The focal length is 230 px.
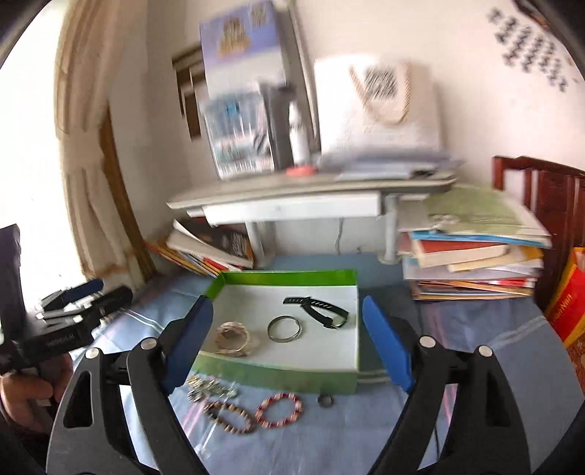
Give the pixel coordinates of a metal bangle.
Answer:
[283,329]

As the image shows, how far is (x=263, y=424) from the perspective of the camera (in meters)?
0.216

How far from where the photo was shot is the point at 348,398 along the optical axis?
0.772ft

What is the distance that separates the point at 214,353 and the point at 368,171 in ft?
1.219

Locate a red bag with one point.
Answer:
[567, 303]

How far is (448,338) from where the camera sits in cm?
26.8

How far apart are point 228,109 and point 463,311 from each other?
1.869 feet

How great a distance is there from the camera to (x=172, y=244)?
48.4 centimetres

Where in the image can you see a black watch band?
(318,309)

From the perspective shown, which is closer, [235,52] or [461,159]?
[461,159]

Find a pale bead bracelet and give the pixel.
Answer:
(232, 338)

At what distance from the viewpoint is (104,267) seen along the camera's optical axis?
0.405 metres

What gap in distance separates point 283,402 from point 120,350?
1.217 ft

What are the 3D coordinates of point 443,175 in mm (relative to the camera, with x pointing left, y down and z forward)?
(-206, -83, 241)

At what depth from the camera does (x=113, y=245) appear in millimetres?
426

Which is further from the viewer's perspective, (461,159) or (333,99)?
(333,99)

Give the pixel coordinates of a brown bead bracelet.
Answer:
(229, 417)

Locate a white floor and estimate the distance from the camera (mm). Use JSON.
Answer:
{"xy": [280, 355], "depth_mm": 326}

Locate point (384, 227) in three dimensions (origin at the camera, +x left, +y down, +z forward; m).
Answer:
(-0.246, -0.026, 0.548)

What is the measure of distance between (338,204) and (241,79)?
371 mm

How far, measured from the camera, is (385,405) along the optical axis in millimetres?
211

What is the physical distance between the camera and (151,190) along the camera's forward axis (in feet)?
1.915
